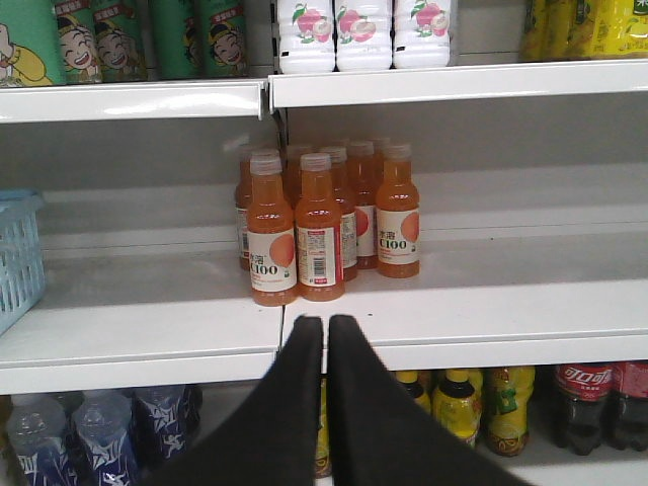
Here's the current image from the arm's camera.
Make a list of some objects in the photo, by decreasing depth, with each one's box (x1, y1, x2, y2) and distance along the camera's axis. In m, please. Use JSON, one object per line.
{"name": "cola bottle", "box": [605, 360, 648, 452], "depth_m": 0.770}
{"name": "clear water bottle", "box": [136, 385, 187, 467], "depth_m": 0.762}
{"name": "orange juice bottle", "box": [369, 137, 391, 186], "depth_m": 0.759}
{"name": "cola bottle", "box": [553, 362, 613, 456], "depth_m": 0.753}
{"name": "orange juice bottle", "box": [347, 141, 378, 269], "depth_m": 0.748}
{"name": "green can", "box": [149, 0, 201, 79], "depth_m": 0.734}
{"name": "green can", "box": [198, 0, 247, 77], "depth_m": 0.719}
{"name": "orange juice bottle", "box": [377, 144, 419, 278], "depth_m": 0.717}
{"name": "orange juice bottle", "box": [320, 146, 357, 281], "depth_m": 0.701}
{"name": "orange juice bottle", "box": [284, 145, 314, 209], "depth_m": 0.680}
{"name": "clear water bottle", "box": [73, 390, 139, 486], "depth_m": 0.672}
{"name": "clear water bottle", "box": [6, 394, 79, 486], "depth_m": 0.666}
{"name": "green can", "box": [92, 0, 148, 82], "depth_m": 0.666}
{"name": "orange juice bottle", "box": [247, 151, 299, 306], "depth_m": 0.655}
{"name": "orange juice bottle", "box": [296, 153, 344, 302], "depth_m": 0.649}
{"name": "green can", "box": [52, 0, 102, 84], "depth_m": 0.568}
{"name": "white peach drink container", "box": [335, 0, 392, 71], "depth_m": 0.544}
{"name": "white peach drink container", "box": [277, 0, 335, 74], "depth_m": 0.541}
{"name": "green can", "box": [0, 0, 66, 87], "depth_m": 0.500}

